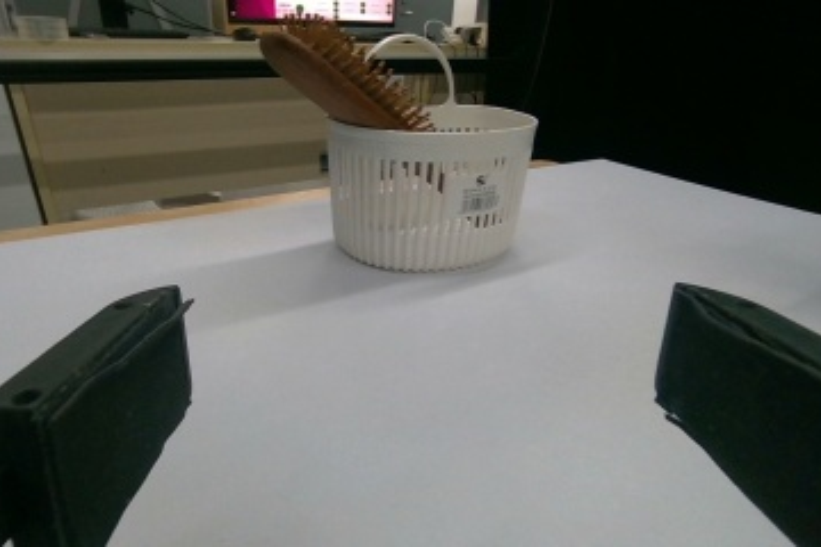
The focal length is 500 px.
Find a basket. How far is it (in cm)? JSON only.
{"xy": [425, 185], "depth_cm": 32.5}
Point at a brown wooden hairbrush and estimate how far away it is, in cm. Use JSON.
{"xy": [311, 53], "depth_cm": 27.7}
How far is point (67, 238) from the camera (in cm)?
40.2
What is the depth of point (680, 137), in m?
1.324
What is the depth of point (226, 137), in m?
1.461
